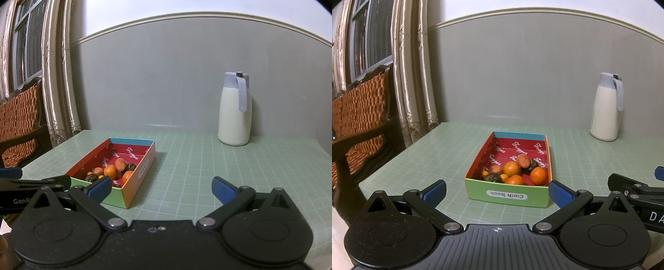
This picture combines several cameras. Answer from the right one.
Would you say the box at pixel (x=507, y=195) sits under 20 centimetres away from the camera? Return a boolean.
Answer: False
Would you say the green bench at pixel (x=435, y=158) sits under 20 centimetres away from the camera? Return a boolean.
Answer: False
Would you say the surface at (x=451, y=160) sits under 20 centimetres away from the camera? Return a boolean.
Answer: False
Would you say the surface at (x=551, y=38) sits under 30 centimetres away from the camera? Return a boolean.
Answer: False
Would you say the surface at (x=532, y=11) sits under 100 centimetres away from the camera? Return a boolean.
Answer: True
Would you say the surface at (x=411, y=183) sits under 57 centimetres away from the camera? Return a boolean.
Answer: True
